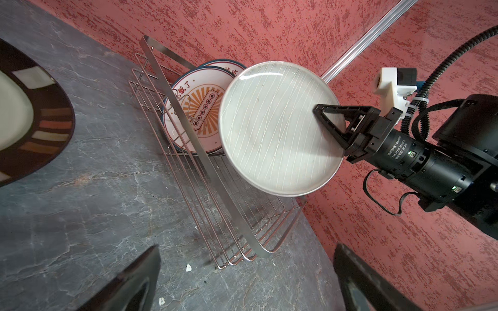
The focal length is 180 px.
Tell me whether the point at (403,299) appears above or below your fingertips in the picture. Below.
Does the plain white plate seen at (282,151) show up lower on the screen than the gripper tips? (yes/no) No.
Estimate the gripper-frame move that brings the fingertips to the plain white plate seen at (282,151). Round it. Right: 6 centimetres, down: 3 centimetres and forward: 19 centimetres.
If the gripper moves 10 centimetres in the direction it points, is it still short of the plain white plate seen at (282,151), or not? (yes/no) Yes.
